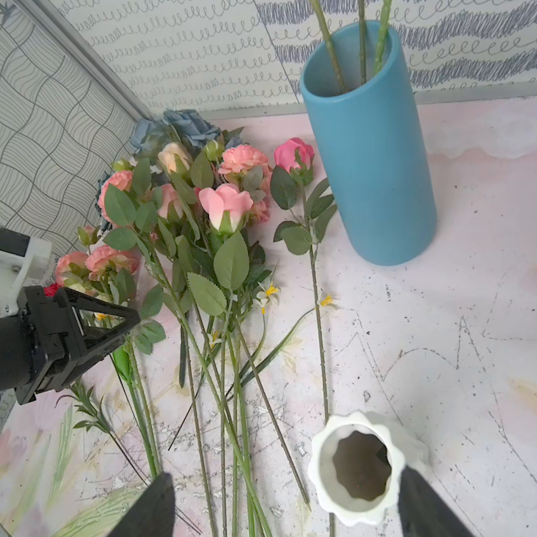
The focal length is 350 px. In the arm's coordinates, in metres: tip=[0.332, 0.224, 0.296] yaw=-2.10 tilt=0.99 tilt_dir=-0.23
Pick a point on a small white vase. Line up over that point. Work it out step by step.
Small white vase: at (350, 465)
Where the gripper would land: (369, 486)
Gap right in the picture: about -0.009 m
Gap up in the picture: about 0.010 m
Picture right, in the arm's axes = (cos(yaw), sin(yaw)) = (cos(-2.10), sin(-2.10)) = (-0.505, -0.863)
Picture up, in the arm's axes = (-sin(yaw), cos(yaw)) = (0.863, -0.505)
Move = gap right * picture right + gap up * picture up = -0.009 * (-0.505, -0.863) + 0.010 * (0.863, -0.505) = (0.013, 0.003) m
Goal = tip + move = (0.332, 0.224) + (0.013, 0.003) = (0.345, 0.227) m
Length of the move = sqrt(0.013^2 + 0.003^2) = 0.013 m
Lined up to begin with (within 0.02 m)? 0.013 < 0.02, so yes
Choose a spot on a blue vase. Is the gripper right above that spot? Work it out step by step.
Blue vase: at (364, 121)
Where the gripper would land: (369, 486)
Gap right in the picture: about 0.027 m
Gap up in the picture: about 0.210 m
Picture right, in the arm's axes = (cos(yaw), sin(yaw)) = (cos(-2.10), sin(-2.10)) = (-0.505, -0.863)
Picture up, in the arm's axes = (-sin(yaw), cos(yaw)) = (0.863, -0.505)
Move = gap right * picture right + gap up * picture up = 0.027 * (-0.505, -0.863) + 0.210 * (0.863, -0.505) = (0.168, -0.129) m
Goal = tip + move = (0.332, 0.224) + (0.168, -0.129) = (0.500, 0.095) m
Length of the move = sqrt(0.168^2 + (-0.129)^2) = 0.212 m
Lined up (within 0.02 m)? 0.212 >= 0.02, so no
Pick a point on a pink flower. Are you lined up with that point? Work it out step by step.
Pink flower: at (223, 199)
Where the gripper would land: (369, 486)
Gap right in the picture: about -0.156 m
Gap up in the picture: about 0.283 m
Picture right, in the arm's axes = (cos(yaw), sin(yaw)) = (cos(-2.10), sin(-2.10)) = (-0.505, -0.863)
Picture up, in the arm's axes = (-sin(yaw), cos(yaw)) = (0.863, -0.505)
Move = gap right * picture right + gap up * picture up = -0.156 * (-0.505, -0.863) + 0.283 * (0.863, -0.505) = (0.323, -0.008) m
Goal = tip + move = (0.332, 0.224) + (0.323, -0.008) = (0.655, 0.216) m
Length of the move = sqrt(0.323^2 + (-0.008)^2) = 0.323 m
Lined up (within 0.02 m)? 0.323 >= 0.02, so no
